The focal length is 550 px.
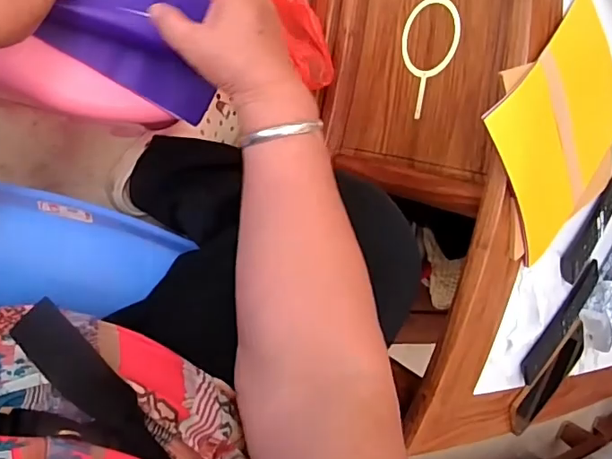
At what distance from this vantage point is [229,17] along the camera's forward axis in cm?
39.8

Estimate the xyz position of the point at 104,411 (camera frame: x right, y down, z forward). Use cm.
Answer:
(-10.9, 11.0, 29.6)

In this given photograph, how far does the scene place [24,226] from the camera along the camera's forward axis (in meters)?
0.46

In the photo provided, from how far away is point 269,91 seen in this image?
40.5cm

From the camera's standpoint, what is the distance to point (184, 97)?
1.786 feet

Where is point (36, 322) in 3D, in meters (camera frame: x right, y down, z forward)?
(-0.144, 0.055, 0.276)

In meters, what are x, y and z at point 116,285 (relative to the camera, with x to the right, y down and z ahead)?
(-0.173, 0.054, 0.491)

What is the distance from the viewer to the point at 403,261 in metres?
0.55

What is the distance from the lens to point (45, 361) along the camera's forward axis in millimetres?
280

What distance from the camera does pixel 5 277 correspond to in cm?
42.0

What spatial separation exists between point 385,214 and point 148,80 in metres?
0.27

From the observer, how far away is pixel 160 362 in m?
0.37

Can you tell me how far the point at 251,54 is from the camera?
399 millimetres
